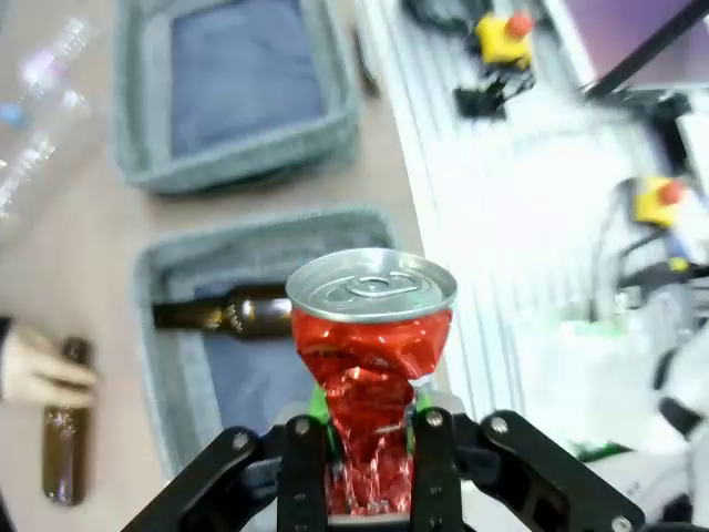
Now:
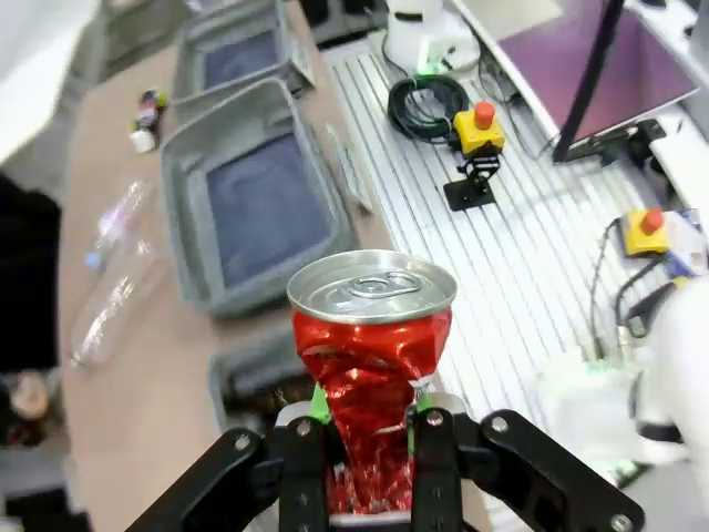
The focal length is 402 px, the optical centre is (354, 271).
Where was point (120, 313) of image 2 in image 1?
[36, 179]
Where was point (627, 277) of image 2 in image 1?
[628, 242]
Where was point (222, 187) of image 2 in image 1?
[189, 37]
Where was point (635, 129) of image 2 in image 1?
[665, 97]
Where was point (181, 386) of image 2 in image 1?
[98, 281]
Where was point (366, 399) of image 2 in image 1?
moved
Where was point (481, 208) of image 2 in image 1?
[491, 126]
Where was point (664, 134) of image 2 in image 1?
[692, 112]
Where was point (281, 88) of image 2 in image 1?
out of view
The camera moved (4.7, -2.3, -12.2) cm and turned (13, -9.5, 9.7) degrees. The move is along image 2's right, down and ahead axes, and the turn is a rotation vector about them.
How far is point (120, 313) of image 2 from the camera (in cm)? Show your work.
Same point in image 1: (36, 179)
Lens distortion: too large to triangulate
Depth ≈ 56.6 cm
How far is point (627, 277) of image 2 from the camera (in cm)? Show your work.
Same point in image 1: (628, 242)
Lens distortion: too large to triangulate
Depth ≈ 60.5 cm
